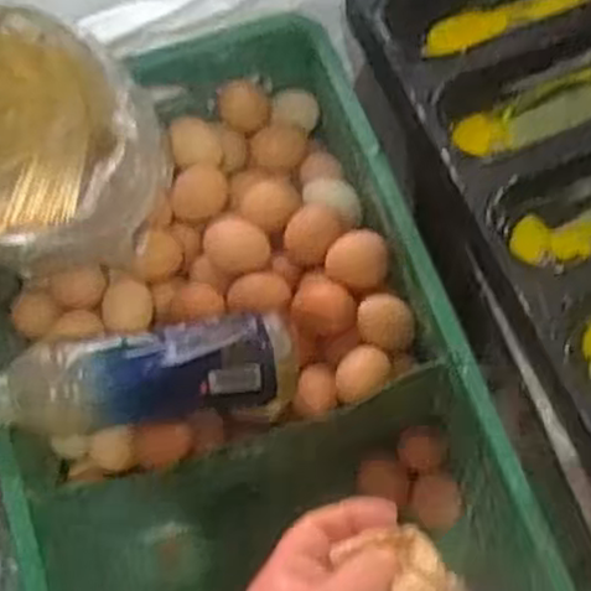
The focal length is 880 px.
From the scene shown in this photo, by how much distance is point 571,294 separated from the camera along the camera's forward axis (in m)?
0.56

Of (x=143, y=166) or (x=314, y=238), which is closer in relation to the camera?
(x=143, y=166)

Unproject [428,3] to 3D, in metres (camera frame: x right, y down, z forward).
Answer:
(0.103, -0.217, 0.702)

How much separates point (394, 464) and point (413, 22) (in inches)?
13.47

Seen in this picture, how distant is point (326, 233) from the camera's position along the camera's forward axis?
0.73 metres

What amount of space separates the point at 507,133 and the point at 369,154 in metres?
0.10

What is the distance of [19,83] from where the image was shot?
71.9 centimetres

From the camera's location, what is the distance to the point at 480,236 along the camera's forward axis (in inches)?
23.86

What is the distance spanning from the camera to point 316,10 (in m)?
0.77

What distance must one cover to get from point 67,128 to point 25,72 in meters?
0.10

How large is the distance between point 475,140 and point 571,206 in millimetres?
90

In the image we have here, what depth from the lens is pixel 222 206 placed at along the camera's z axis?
0.76 metres

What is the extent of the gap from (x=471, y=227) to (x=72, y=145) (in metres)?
0.29

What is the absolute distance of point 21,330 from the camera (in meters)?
0.72

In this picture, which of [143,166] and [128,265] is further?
[128,265]

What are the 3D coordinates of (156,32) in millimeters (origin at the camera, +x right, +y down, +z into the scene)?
(-105, -200, 737)

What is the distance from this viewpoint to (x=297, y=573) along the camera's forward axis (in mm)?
379

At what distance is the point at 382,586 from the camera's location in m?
0.36

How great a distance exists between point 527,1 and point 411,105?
15.3 centimetres

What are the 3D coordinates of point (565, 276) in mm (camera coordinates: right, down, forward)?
(178, -12, 571)
